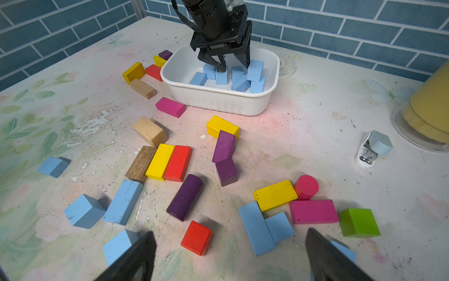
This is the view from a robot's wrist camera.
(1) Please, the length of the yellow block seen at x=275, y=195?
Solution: The longest measurement of the yellow block seen at x=275, y=195 is around 6.0 cm.
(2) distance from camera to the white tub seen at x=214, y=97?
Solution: The distance between the camera and the white tub seen at x=214, y=97 comes out to 31.8 cm.
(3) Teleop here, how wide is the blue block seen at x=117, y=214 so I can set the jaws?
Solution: For the blue block seen at x=117, y=214, the width is 3.3 cm.
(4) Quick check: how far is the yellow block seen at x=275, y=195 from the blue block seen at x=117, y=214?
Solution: Between the yellow block seen at x=275, y=195 and the blue block seen at x=117, y=214, the distance is 23.4 cm.
